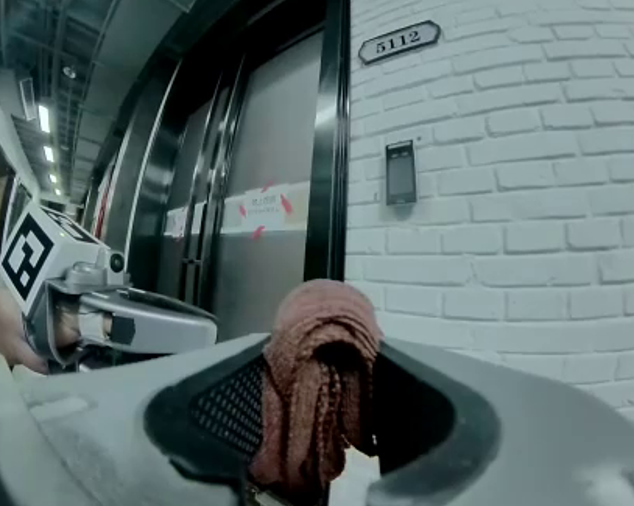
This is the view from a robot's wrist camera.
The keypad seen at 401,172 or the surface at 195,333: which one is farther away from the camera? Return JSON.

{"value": "keypad seen at 401,172"}

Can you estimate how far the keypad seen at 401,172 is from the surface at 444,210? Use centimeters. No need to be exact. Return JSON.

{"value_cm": 13}

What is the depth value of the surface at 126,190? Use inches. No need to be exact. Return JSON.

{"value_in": 69}

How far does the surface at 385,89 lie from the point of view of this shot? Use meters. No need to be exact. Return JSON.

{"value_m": 0.55}

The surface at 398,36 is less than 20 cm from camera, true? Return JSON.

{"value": false}

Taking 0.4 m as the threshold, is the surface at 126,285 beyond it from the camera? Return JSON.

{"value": false}

